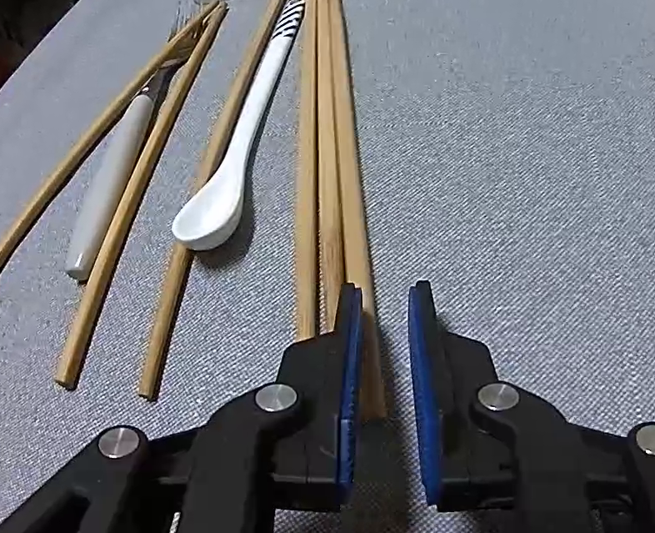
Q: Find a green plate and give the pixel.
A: Not in this picture.
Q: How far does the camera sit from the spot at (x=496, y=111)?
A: Around 17.2 cm.
